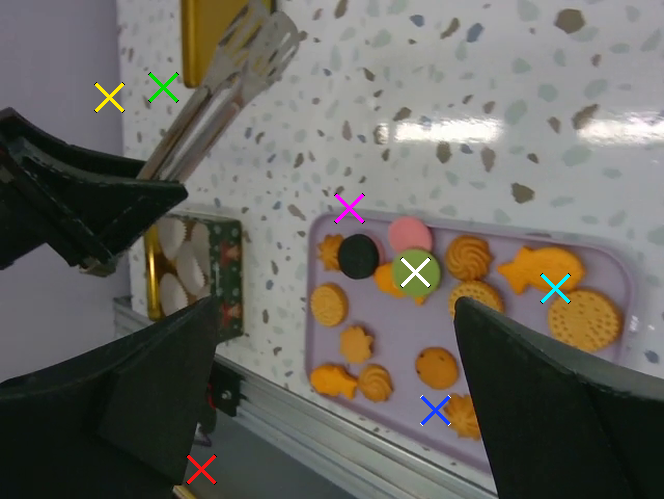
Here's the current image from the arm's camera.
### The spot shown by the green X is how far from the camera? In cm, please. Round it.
62

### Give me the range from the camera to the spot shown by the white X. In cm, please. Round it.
37

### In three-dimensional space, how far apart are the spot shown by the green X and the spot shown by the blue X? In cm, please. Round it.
59

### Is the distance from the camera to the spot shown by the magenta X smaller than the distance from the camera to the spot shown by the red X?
yes

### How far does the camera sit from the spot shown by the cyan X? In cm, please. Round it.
31

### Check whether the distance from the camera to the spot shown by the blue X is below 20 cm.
no

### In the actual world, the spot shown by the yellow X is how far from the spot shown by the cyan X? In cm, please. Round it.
79

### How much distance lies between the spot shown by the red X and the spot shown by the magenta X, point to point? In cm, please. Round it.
55

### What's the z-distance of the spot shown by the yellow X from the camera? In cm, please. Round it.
74

